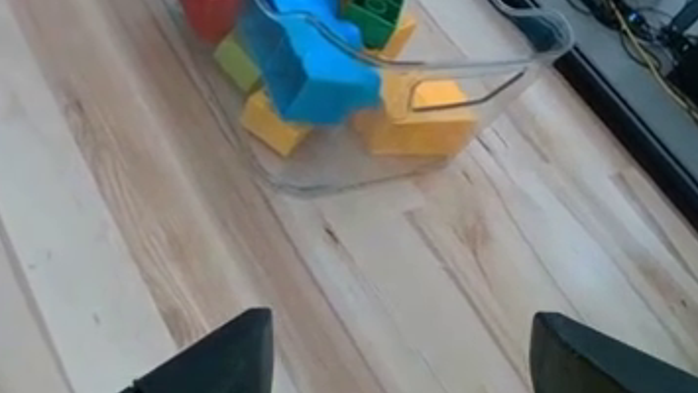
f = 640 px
What's the distance from my viewpoint to the point at x=354, y=154? I need it in inches.
15.0 inches
Are the camera and the point at x=500, y=26 separated by more than 50 inches? Write 1 for yes and 0 for no.
0
Which is nearer to us in this shot, the point at x=174, y=335 or the point at x=378, y=340?
the point at x=174, y=335
What's the depth to the point at x=193, y=217? I need it in inches.
12.3 inches
Report the depth value at the point at x=91, y=333. I need it in inches.
10.1 inches
